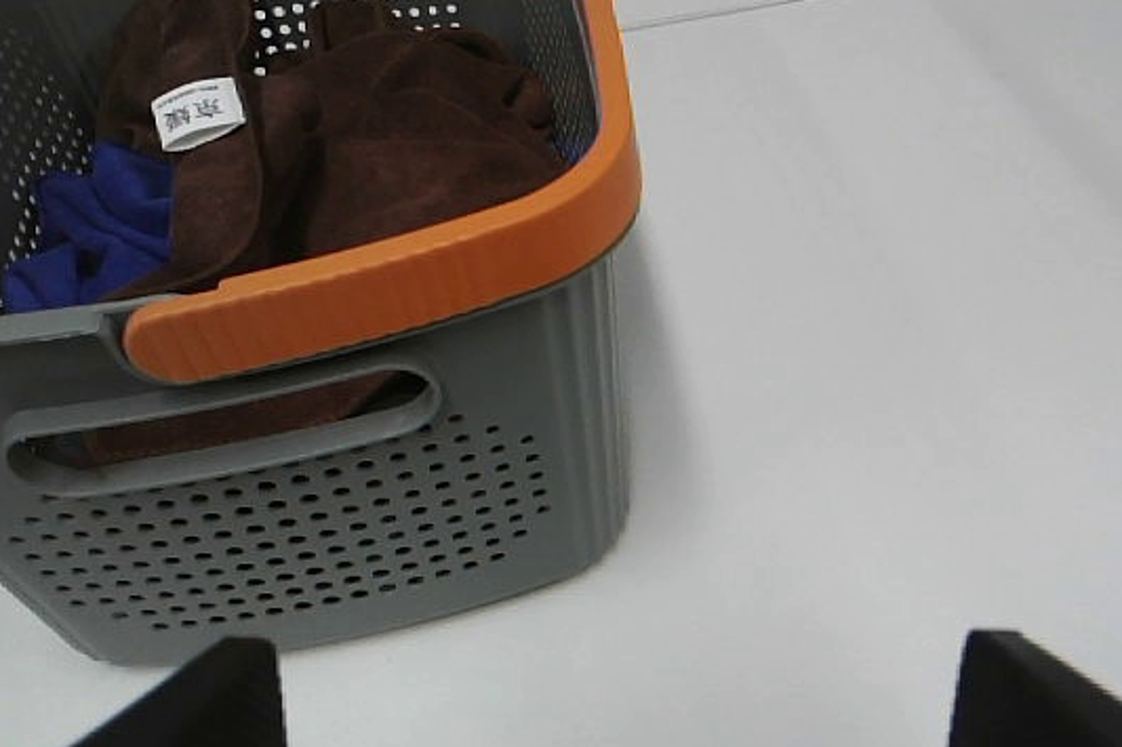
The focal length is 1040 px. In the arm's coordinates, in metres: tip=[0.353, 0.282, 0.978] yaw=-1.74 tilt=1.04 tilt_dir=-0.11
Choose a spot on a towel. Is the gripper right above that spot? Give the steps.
Towel: at (369, 148)
Spot straight below the gripper: below the picture
Gap right in the picture ≈ -0.114 m
Gap up in the picture ≈ 0.318 m
Picture right, in the arm's axes = (cos(yaw), sin(yaw)) = (cos(-1.74), sin(-1.74)) = (-0.168, -0.986)
Picture up, in the arm's axes = (-sin(yaw), cos(yaw)) = (0.986, -0.168)
Move = gap right × picture right + gap up × picture up = -0.114 × (-0.168, -0.986) + 0.318 × (0.986, -0.168) = (0.333, 0.059) m
Goal = tip + move = (0.353, 0.282) + (0.333, 0.059) = (0.686, 0.341) m
Distance to move = √(0.333² + 0.059²) = 0.338 m
Lined up (within 0.02 m)? 0.338 ≥ 0.02, so no
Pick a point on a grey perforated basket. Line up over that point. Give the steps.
Grey perforated basket: at (348, 514)
Spot straight below the gripper: below the picture
Gap right in the picture ≈ -0.100 m
Gap up in the picture ≈ 0.143 m
Picture right, in the arm's axes = (cos(yaw), sin(yaw)) = (cos(-1.74), sin(-1.74)) = (-0.168, -0.986)
Picture up, in the arm's axes = (-sin(yaw), cos(yaw)) = (0.986, -0.168)
Move = gap right × picture right + gap up × picture up = -0.100 × (-0.168, -0.986) + 0.143 × (0.986, -0.168) = (0.158, 0.075) m
Goal = tip + move = (0.353, 0.282) + (0.158, 0.075) = (0.511, 0.357) m
Distance to move = √(0.158² + 0.075²) = 0.175 m
Already lined up (within 0.02 m)? 0.175 ≥ 0.02, so no
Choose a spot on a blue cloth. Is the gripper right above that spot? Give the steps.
Blue cloth: at (93, 230)
Spot straight below the gripper: below the picture
Gap right in the picture ≈ -0.239 m
Gap up in the picture ≈ 0.303 m
Picture right, in the arm's axes = (cos(yaw), sin(yaw)) = (cos(-1.74), sin(-1.74)) = (-0.168, -0.986)
Picture up, in the arm's axes = (-sin(yaw), cos(yaw)) = (0.986, -0.168)
Move = gap right × picture right + gap up × picture up = -0.239 × (-0.168, -0.986) + 0.303 × (0.986, -0.168) = (0.339, 0.185) m
Goal = tip + move = (0.353, 0.282) + (0.339, 0.185) = (0.692, 0.467) m
Distance to move = √(0.339² + 0.185²) = 0.386 m
Lined up (within 0.02 m)? 0.386 ≥ 0.02, so no
